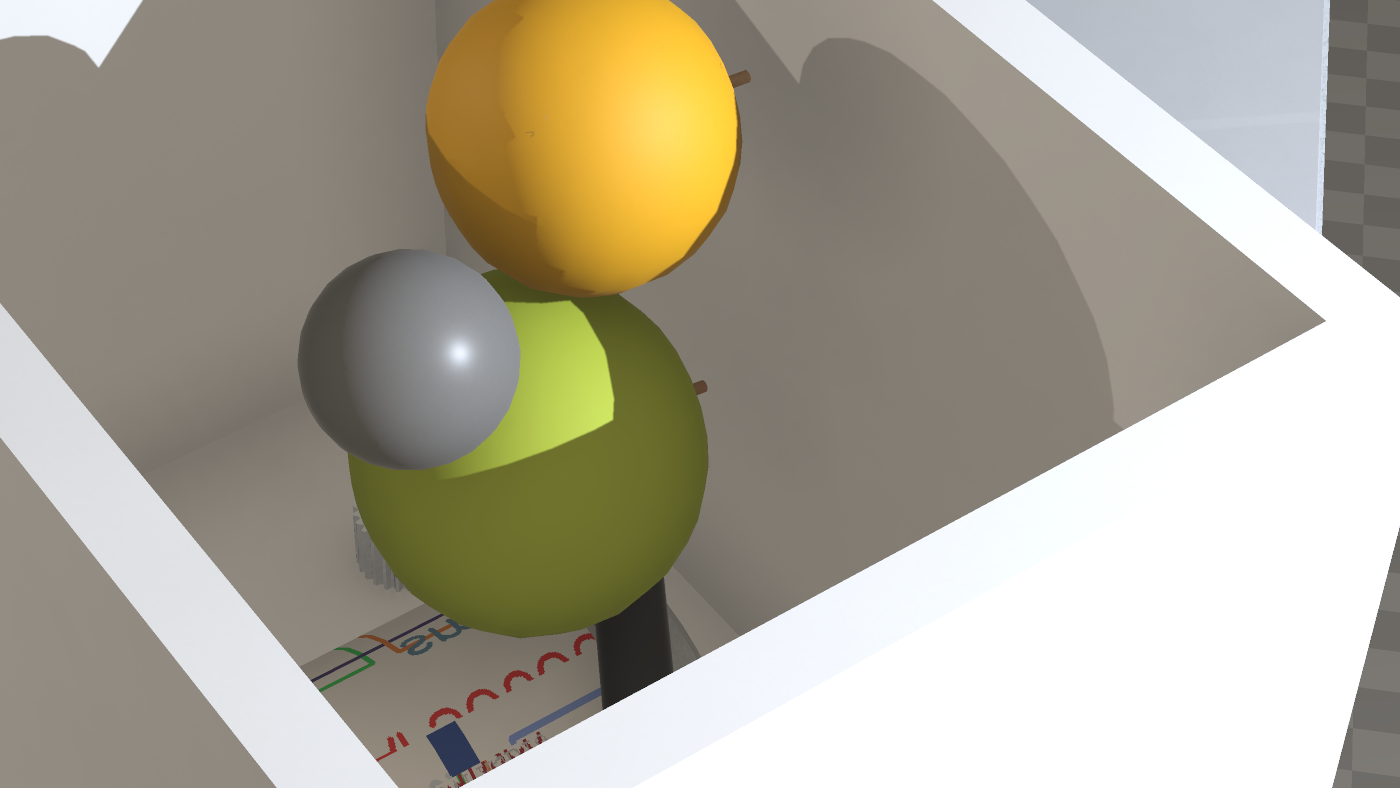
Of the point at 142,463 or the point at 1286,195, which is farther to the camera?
the point at 1286,195

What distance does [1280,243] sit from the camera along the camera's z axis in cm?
53.0

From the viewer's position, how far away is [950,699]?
1.598 feet

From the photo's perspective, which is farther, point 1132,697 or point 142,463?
point 142,463

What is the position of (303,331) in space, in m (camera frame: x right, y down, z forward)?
(-0.071, -0.011, 0.572)

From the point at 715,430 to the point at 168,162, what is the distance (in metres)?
0.138

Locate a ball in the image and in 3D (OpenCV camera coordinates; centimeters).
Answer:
(408, 359), at (-5.1, -0.6, 55.9)

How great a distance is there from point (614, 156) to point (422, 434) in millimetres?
60

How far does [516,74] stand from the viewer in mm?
576

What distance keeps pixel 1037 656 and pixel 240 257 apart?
318 millimetres

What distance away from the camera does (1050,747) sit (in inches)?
20.35

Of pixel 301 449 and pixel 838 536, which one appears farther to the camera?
pixel 301 449

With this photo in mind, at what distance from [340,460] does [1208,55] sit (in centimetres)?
28.8

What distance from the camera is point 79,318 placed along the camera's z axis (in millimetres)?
741

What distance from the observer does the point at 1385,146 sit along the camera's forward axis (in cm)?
203.3

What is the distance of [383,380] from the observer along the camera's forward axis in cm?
55.9

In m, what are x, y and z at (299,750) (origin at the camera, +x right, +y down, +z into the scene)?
(-0.056, 0.050, 0.450)

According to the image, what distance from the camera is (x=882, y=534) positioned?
67.3 centimetres
